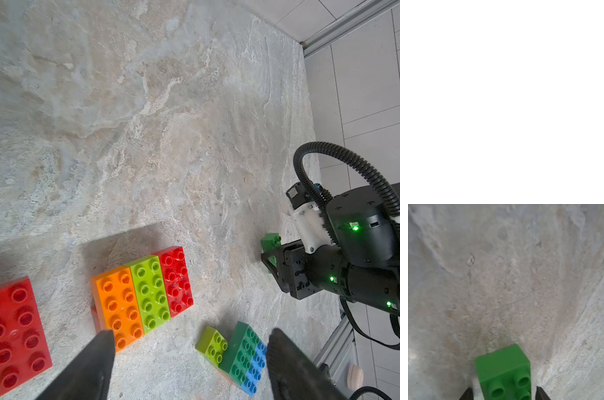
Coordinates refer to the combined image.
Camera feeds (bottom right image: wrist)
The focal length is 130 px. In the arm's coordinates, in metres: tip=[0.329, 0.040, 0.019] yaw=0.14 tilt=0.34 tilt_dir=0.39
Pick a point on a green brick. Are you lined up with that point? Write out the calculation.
Green brick: at (503, 363)
Going straight down, the gripper lands at: (503, 393)
Offset right in the picture ~ -0.002 m
Offset up in the picture ~ 0.031 m
Picture right, in the arm's axes = (cos(yaw), sin(yaw)) = (cos(0.14), sin(0.14)) = (0.990, 0.140)
Picture up, in the arm's axes = (-sin(yaw), cos(yaw)) = (-0.140, 0.990)
Move = offset right * picture right + offset up * picture up = -0.002 * (0.990, 0.140) + 0.031 * (-0.140, 0.990) = (-0.006, 0.030) m
New position = tip + move = (0.329, 0.040) + (-0.006, 0.030) = (0.323, 0.070) m
Length of the move = sqrt((-0.006)**2 + 0.030**2) = 0.031 m
Lined up (within 0.02 m)? 0.031 >= 0.02, so no
